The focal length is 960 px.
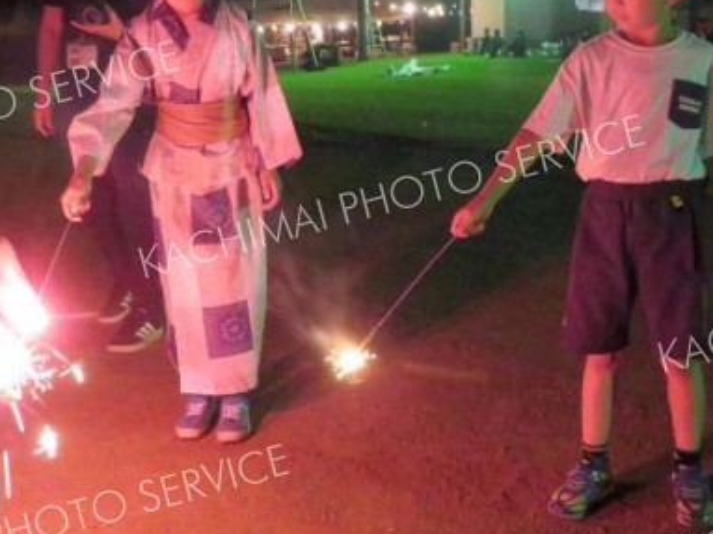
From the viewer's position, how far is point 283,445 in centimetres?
378

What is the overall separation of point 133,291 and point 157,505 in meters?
2.00

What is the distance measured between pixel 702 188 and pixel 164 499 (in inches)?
83.1

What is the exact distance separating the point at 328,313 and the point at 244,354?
1.44m

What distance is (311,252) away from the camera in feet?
21.8

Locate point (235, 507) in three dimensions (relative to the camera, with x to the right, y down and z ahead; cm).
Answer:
(-41, 82, 335)

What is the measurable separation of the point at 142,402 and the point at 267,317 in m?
1.21

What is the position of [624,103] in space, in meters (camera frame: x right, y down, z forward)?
(0.82, -0.50, 2.87)

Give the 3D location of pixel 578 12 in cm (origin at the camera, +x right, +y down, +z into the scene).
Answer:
(719, -828, 3047)

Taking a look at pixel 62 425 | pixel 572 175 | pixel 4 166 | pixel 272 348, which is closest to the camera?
pixel 62 425

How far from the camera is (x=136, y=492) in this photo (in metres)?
3.49

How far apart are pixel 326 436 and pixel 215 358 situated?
1.81 feet

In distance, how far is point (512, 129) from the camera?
424 inches

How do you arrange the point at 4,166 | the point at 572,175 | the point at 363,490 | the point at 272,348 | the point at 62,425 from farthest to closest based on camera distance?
the point at 4,166
the point at 572,175
the point at 272,348
the point at 62,425
the point at 363,490

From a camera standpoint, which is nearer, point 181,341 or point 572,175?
point 181,341

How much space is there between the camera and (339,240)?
22.5ft

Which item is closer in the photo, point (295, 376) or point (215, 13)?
point (215, 13)

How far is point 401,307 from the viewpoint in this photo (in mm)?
5341

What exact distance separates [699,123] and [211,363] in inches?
83.3

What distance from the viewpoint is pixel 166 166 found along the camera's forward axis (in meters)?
3.82

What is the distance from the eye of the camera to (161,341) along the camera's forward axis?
16.3ft

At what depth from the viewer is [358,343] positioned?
191 inches

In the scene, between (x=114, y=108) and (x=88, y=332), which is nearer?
(x=114, y=108)
